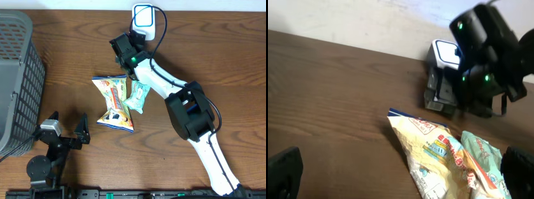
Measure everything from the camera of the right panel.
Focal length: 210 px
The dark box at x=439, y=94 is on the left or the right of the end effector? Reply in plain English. To line up with the dark box at x=439, y=94, the gripper must shift right.
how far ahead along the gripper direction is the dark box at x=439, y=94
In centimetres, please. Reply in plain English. The approach-axis offset between the TCP and the dark box at x=439, y=94 is 24.8 cm.
